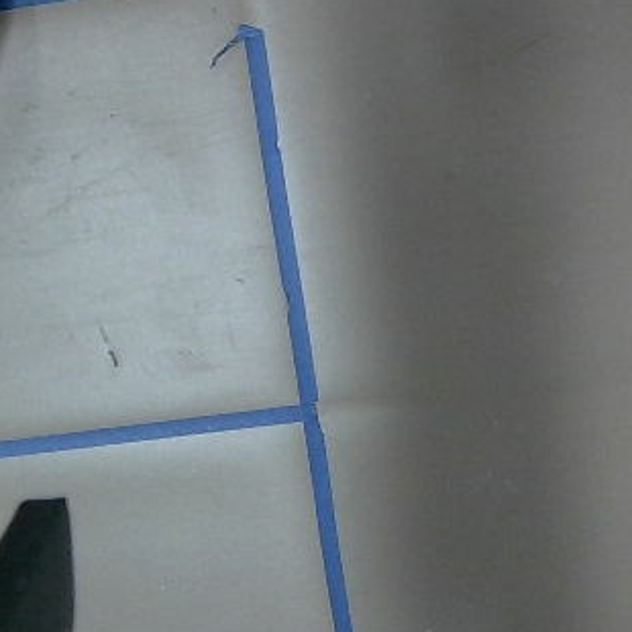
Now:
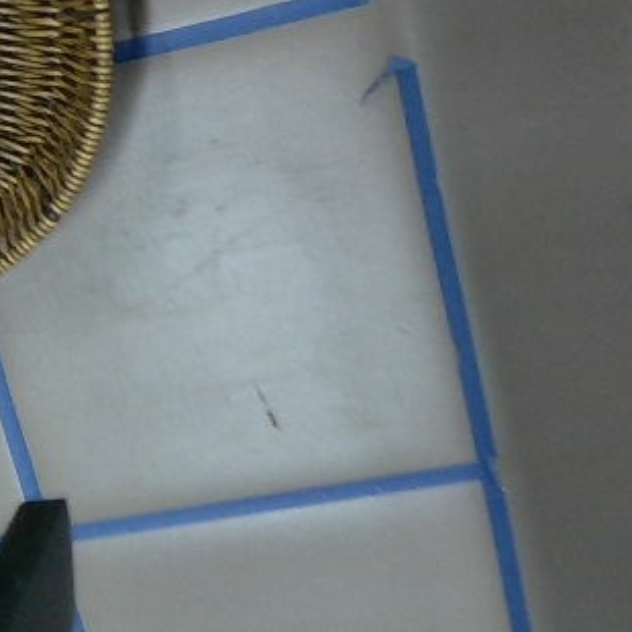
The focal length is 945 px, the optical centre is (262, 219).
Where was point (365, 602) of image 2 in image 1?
[193, 534]
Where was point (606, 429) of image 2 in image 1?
[416, 379]
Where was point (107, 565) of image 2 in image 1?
out of view
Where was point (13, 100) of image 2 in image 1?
out of view
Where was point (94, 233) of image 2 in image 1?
out of view
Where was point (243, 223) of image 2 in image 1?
[95, 172]
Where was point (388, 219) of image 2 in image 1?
[229, 176]
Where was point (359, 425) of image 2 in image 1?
[195, 367]
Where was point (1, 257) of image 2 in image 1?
out of view
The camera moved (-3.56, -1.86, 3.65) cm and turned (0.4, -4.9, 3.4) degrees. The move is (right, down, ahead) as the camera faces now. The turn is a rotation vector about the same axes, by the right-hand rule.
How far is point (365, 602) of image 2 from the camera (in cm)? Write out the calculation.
Same point in image 1: (193, 534)
Lens distortion: small
Corrected for the turn = (193, 534) rotated by (-0.4, 4.9, -3.4) degrees = (293, 542)
Parallax in x = 293 - 365 = -72 px
Pixels from centre = 293 - 262 = 31 px
Depth = (focal length · move right - pixels from centre · move ahead) / parallax = (945 · (-3.56) - 31 · 3.65) / (-72) = (-3364.2 - 113.15) / (-72) = -3477.35 / (-72) = 48.3 cm
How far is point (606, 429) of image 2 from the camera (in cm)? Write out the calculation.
Same point in image 1: (416, 379)
Lens distortion: small
Corrected for the turn = (416, 379) rotated by (-0.4, 4.9, -3.4) degrees = (510, 377)
Parallax in x = 510 - 606 = -96 px
Pixels from centre = 510 - 262 = 248 px
Depth = (focal length · move right - pixels from centre · move ahead) / parallax = (945 · (-3.56) - 248 · 3.65) / (-96) = (-3364.2 - 905.2) / (-96) = -4269.4 / (-96) = 44.5 cm
